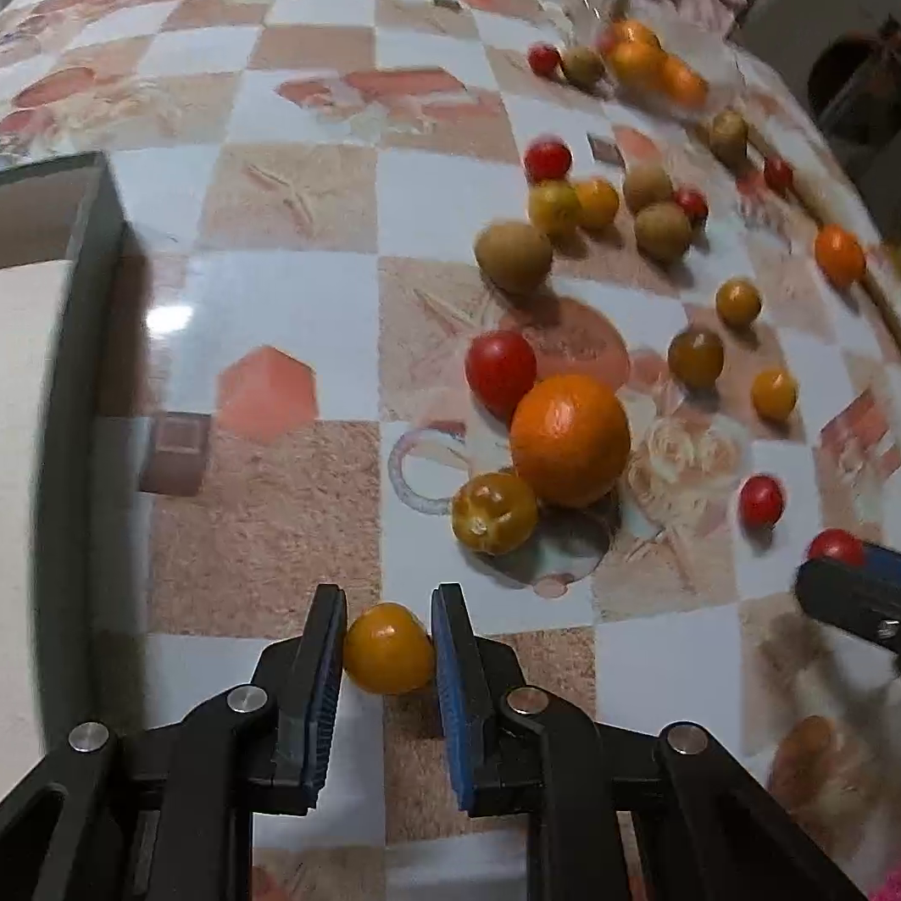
Query: Distance of the yellow tomato at (496, 510) from the lens? I need it in centimeters. No need to be exact.
Result: 14 cm.
Query: I want the one farther from the camera, the grey tray or the small yellow-orange tomato at (387, 646).
Result: The grey tray.
Query: Would you say the yellow tomato at (496, 510) is wider than 1 cm? Write 1 for yes and 0 for no.
Result: 1
